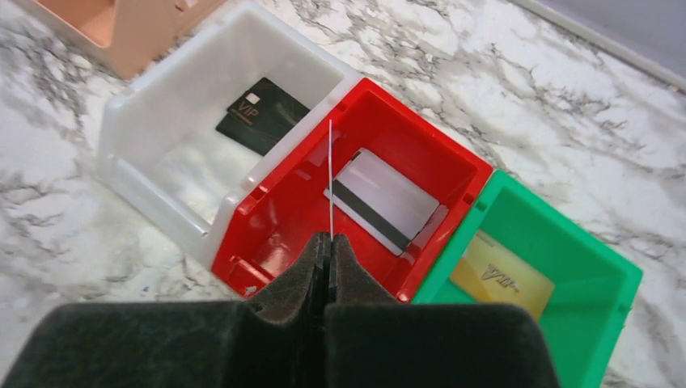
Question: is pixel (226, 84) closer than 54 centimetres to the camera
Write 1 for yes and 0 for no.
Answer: 1

